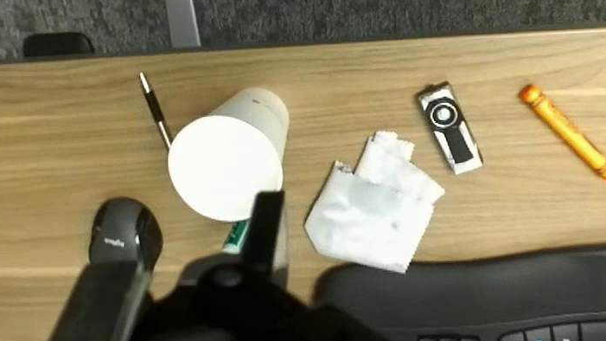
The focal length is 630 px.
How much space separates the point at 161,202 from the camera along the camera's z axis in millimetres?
644

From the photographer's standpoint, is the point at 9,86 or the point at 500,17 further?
the point at 500,17

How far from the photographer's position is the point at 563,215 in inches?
22.49

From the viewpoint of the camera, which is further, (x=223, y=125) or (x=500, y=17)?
(x=500, y=17)

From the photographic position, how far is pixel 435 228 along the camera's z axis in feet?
1.983

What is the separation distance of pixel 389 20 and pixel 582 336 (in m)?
0.780

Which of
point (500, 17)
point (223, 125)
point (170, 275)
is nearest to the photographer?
point (223, 125)

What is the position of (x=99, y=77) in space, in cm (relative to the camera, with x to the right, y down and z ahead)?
(-18.5, -8.6, 59.3)

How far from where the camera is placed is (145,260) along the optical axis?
64.5 centimetres

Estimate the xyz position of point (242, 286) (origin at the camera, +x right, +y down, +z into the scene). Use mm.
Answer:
(-10, 20, 112)

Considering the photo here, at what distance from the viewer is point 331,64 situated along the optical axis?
55.6cm

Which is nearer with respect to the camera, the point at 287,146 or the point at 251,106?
the point at 251,106

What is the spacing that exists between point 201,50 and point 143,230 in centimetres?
19.0

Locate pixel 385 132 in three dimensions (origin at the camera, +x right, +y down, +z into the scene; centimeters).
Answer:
(7.5, -3.4, 57.0)

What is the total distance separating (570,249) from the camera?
0.578m

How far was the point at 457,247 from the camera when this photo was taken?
23.94 inches

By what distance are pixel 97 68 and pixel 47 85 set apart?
54mm

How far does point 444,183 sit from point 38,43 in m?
0.409

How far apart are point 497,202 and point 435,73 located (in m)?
0.138

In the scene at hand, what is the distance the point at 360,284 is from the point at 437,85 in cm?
21.2

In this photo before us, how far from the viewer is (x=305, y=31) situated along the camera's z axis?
1.262 metres

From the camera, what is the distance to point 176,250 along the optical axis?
26.30 inches

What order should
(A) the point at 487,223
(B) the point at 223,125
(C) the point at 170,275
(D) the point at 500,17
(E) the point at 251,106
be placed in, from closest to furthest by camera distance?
1. (B) the point at 223,125
2. (E) the point at 251,106
3. (A) the point at 487,223
4. (C) the point at 170,275
5. (D) the point at 500,17
